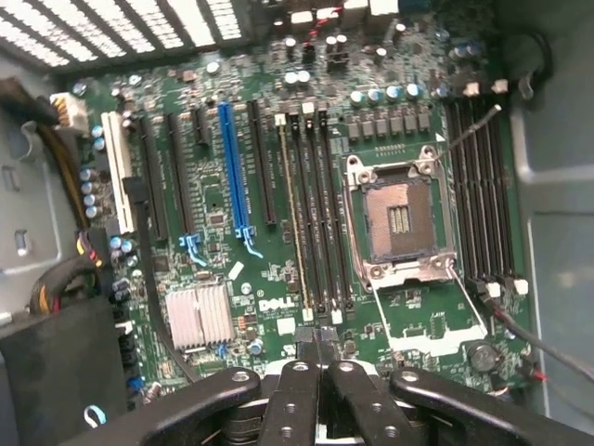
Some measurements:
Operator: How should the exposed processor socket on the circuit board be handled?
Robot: One should avoid touching its delicate contacts and should hold or work only around its metal frame.
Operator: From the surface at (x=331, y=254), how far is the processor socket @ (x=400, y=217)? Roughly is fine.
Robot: About 58 mm.
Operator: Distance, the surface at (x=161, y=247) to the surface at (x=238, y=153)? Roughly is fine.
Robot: About 92 mm.
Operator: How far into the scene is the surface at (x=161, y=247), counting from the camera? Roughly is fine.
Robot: About 276 mm.
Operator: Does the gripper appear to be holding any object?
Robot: No, the gripper does not appear to be holding any object.
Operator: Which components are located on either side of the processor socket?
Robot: Banks of long, dark memory slots are located on both the left and the right of the processor socket.
